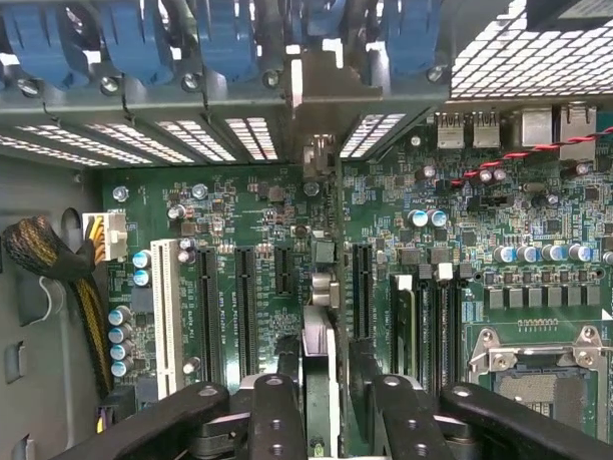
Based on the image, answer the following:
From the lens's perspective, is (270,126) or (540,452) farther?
(270,126)

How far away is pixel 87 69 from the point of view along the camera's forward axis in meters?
0.094

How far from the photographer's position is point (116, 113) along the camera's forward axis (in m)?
0.103

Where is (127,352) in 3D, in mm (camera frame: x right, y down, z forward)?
(-94, 65, 205)

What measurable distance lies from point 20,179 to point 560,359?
10.74 inches

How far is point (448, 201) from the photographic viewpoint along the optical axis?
21.0cm

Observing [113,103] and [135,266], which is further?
[135,266]

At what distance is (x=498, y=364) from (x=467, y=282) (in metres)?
0.051

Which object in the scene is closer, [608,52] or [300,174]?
[608,52]

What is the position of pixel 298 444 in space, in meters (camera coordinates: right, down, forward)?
(-0.001, 0.041, 0.075)

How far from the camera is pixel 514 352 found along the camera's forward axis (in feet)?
0.685

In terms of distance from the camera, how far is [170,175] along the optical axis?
8.17 inches

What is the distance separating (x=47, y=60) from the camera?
0.086m

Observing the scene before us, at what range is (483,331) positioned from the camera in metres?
0.212

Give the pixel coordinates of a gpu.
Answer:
(321, 342)

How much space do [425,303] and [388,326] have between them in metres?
0.023

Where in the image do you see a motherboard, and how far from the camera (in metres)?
(243,205), 0.208 metres

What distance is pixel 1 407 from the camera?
0.143 meters

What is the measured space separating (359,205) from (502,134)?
8.0 centimetres
